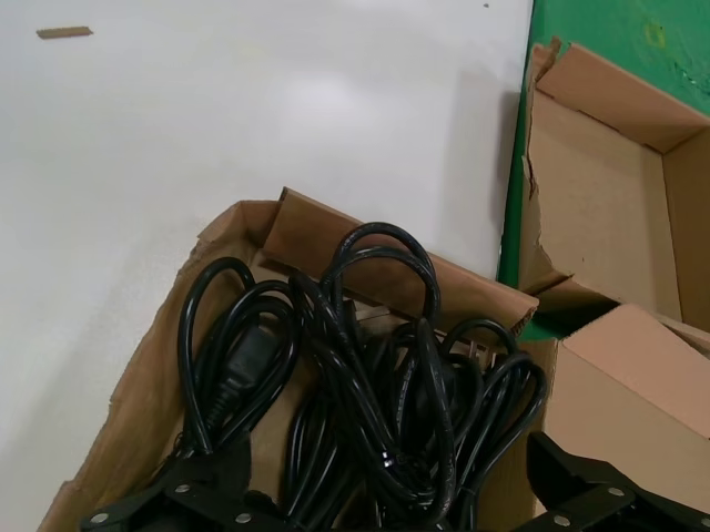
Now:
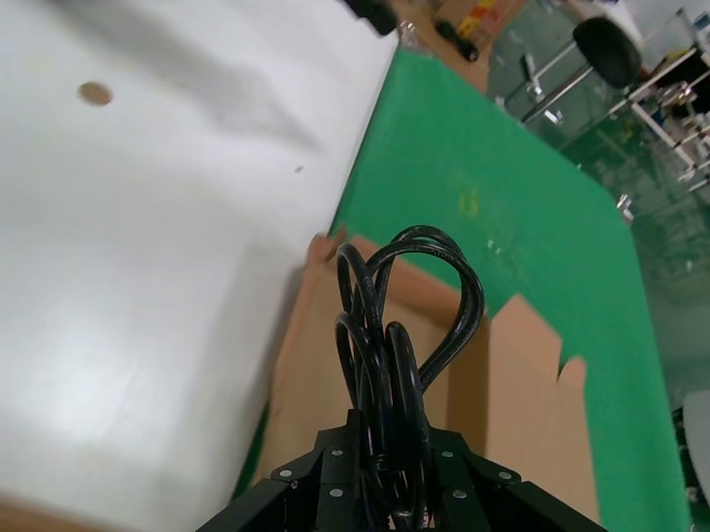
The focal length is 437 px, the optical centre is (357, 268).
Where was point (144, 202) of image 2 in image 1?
[366, 34]
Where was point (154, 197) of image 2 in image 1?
[372, 31]
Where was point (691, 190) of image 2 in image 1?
out of view
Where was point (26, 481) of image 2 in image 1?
hidden
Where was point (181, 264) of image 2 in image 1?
[408, 87]
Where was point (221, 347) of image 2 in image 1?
[458, 157]
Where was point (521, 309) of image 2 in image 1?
out of view
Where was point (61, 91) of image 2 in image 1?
out of view
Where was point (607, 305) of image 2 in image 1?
out of view
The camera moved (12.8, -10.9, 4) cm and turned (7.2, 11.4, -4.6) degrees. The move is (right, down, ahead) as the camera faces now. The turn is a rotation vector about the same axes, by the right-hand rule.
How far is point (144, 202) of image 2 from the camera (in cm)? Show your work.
Same point in image 1: (366, 34)
Lens distortion: small
With the camera's turn undone = (366, 34) rotated by (-7.2, -11.4, 4.6) degrees = (296, 96)
Disparity in x = 296 - 144 = 152 px
Pixels from centre = 296 - 357 = -61 px
Depth = (focal length · move right - pixels from centre · move ahead) / disparity = (437 · 12.8 - (-61) · 4) / 152 = (5593.6 - (-244)) / 152 = 5837.6 / 152 = 38.4 cm
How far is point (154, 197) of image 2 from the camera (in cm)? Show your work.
Same point in image 1: (372, 31)
Lens distortion: small
With the camera's turn undone = (372, 31) rotated by (-7.2, -11.4, 4.6) degrees = (302, 95)
Disparity in x = 302 - 154 = 148 px
Pixels from centre = 302 - 357 = -55 px
Depth = (focal length · move right - pixels from centre · move ahead) / disparity = (437 · 12.8 - (-55) · 4) / 148 = (5593.6 - (-220)) / 148 = 5813.6 / 148 = 39.3 cm
